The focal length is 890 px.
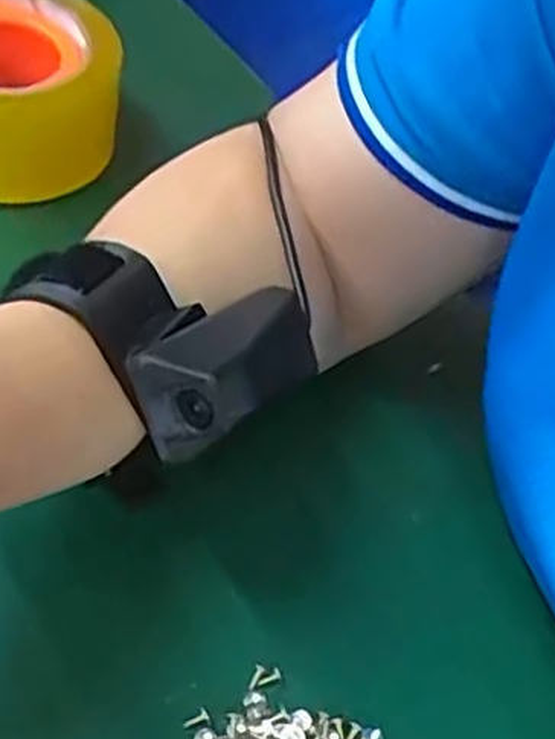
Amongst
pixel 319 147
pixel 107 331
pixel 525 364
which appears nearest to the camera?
pixel 107 331

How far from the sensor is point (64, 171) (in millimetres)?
412

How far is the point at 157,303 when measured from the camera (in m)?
0.27

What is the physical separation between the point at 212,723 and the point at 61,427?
0.358 feet

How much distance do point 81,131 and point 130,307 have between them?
0.549 feet

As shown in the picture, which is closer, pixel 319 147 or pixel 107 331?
pixel 107 331

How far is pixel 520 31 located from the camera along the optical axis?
10.51 inches

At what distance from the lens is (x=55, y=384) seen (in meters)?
0.24

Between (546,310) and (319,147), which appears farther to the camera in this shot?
(319,147)

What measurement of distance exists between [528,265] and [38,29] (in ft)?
0.89

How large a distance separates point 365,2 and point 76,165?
2.951 ft

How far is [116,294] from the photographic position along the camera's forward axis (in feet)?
0.87

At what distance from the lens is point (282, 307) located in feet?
0.90

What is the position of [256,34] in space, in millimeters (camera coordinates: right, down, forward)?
(-28, -375, 1087)

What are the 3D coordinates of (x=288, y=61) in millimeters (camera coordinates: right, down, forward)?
(9, -366, 1155)

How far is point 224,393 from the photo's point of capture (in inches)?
9.07

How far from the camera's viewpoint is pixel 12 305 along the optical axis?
0.828 ft

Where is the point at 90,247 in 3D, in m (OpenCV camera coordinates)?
(-0.056, -0.036, 0.270)

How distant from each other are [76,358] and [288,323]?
2.48 inches

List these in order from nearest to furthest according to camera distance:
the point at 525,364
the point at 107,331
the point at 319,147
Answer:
the point at 107,331
the point at 525,364
the point at 319,147

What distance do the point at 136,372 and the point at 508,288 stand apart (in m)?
0.13

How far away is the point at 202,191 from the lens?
333mm
